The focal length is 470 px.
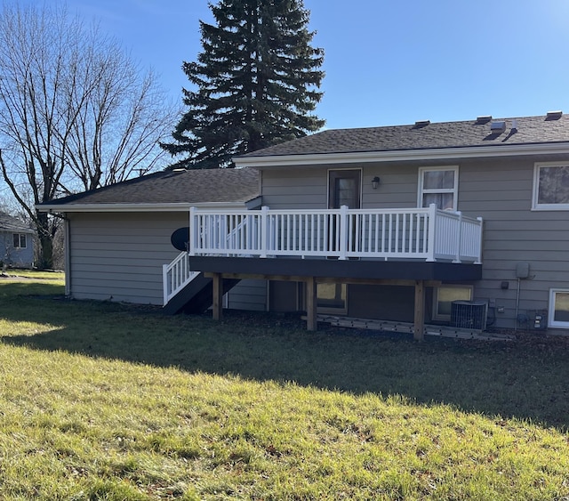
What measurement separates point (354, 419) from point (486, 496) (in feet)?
4.38

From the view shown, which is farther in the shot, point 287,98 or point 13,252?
point 13,252

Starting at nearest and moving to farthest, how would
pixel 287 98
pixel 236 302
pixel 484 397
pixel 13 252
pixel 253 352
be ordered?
pixel 484 397
pixel 253 352
pixel 236 302
pixel 287 98
pixel 13 252

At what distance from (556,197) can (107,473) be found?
8670mm

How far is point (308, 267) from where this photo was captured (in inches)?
320

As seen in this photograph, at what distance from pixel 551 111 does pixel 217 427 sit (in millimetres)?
10252

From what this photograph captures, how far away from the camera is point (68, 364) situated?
5.65 meters

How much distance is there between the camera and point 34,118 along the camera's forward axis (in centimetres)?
2409

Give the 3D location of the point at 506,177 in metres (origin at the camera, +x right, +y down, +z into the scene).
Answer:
(4.18, -1.37, 8.88)

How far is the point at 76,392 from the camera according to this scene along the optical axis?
4.57 metres

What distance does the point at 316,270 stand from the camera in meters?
8.07

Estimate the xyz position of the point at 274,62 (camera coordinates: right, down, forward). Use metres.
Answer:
(-0.55, -10.02, 25.17)

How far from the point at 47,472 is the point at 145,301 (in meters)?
9.28

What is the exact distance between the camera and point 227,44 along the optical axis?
81.5 ft

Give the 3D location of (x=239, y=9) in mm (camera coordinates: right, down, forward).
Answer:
(-2338, -12545, 24531)

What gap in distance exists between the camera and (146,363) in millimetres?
5914

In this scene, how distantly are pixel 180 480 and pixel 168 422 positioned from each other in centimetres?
94

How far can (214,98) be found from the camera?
83.4 ft

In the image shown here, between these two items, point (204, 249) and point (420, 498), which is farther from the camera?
point (204, 249)

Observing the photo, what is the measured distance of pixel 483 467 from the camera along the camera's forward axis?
127 inches

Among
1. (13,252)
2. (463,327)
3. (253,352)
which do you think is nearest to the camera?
(253,352)

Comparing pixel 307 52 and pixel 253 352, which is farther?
pixel 307 52

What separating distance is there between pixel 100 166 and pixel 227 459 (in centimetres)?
2571
